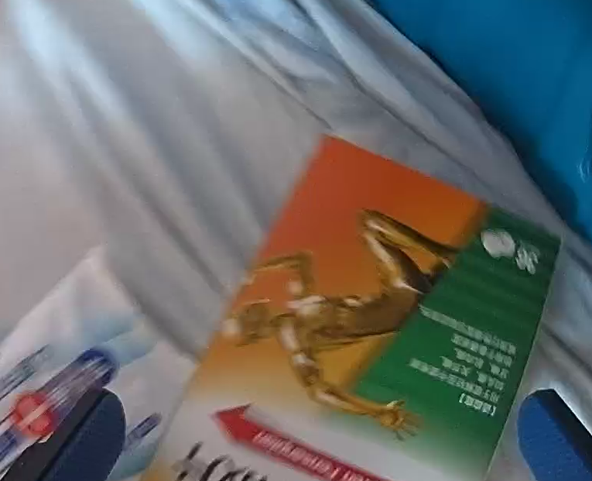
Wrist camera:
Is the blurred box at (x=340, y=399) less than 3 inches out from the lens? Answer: No.
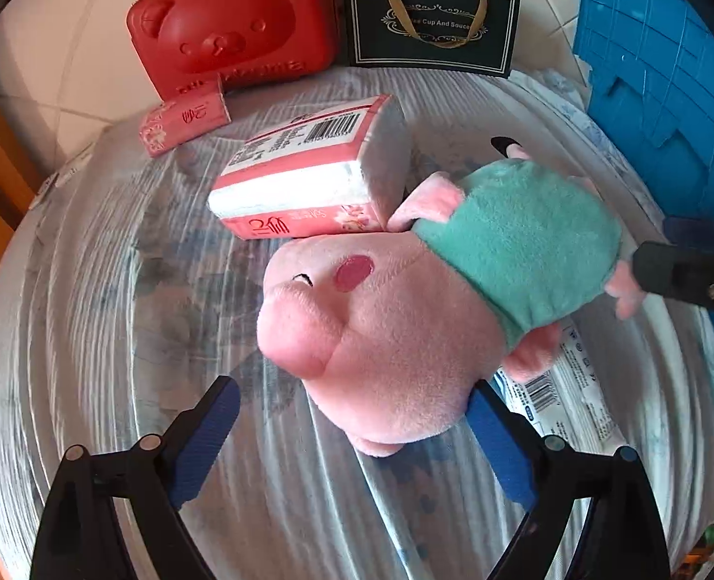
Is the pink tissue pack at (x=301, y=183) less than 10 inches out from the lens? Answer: Yes.
